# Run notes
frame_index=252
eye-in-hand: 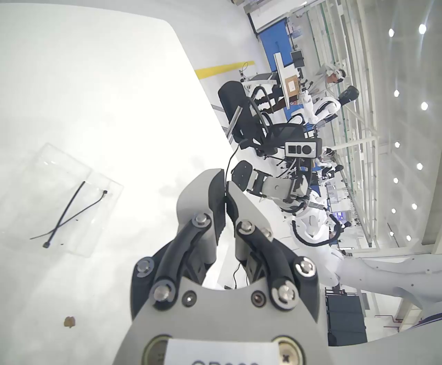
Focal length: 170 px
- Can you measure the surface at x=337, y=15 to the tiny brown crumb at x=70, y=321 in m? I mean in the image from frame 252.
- 6.3 metres
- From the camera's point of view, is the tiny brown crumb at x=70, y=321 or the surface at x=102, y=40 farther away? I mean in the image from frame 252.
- the surface at x=102, y=40
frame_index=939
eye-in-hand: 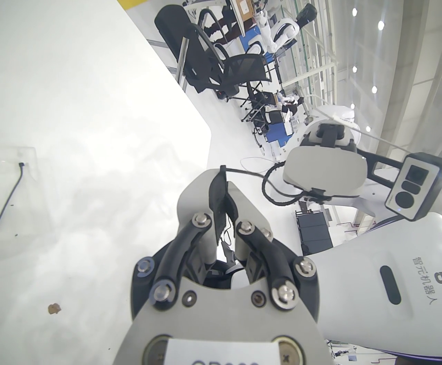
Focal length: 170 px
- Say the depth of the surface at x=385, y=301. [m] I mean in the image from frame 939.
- 0.3 metres
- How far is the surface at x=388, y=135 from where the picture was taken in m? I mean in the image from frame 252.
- 4.3 metres
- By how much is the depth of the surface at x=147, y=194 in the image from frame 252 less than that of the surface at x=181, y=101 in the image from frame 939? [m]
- 0.2 metres
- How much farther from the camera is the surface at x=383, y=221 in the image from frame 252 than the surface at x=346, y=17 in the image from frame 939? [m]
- 1.4 metres
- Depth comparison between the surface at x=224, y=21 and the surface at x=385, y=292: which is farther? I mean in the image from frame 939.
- the surface at x=224, y=21
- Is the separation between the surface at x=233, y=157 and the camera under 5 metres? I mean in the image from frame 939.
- yes
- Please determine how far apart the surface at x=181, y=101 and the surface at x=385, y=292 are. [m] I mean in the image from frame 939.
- 0.7 metres
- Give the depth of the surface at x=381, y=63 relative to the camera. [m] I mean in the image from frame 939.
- 3.4 metres
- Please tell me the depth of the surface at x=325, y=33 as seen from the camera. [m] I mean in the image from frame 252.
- 4.0 metres
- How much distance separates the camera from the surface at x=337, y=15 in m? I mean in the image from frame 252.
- 3.7 metres
